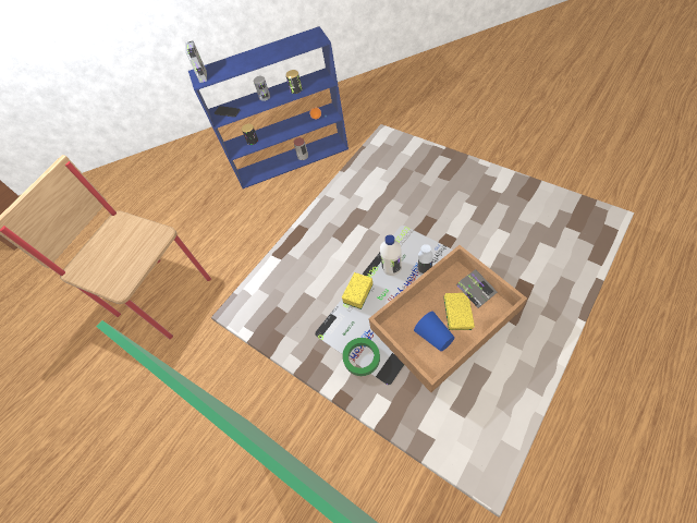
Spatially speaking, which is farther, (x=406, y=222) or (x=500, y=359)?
(x=406, y=222)

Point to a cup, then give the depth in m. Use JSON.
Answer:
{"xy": [433, 331], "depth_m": 1.198}

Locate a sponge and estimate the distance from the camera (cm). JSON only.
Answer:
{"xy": [357, 290], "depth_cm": 134.2}

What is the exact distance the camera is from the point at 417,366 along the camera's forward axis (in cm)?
115.2

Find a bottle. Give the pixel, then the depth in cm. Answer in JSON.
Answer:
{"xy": [391, 256], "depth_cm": 130.5}

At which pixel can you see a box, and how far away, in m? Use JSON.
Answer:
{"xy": [476, 288], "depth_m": 1.225}

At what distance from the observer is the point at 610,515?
1631 mm

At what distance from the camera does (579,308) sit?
49.70 inches

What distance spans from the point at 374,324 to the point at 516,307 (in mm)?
409

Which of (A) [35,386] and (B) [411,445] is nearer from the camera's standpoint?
(B) [411,445]

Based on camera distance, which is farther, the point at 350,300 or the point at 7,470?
the point at 7,470

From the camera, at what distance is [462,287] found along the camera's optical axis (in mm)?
1234

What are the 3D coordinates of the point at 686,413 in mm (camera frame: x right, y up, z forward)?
(1425, -640, 1785)

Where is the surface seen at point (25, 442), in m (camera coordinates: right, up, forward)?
(-1.579, -0.887, 2.073)

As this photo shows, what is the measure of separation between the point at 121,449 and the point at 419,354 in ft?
5.273

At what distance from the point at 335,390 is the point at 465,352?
38.2cm

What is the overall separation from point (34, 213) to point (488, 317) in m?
1.892

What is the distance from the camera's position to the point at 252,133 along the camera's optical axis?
2581mm

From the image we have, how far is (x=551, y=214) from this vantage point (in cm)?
145.5

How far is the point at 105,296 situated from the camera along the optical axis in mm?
1918

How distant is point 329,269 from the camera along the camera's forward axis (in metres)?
1.446
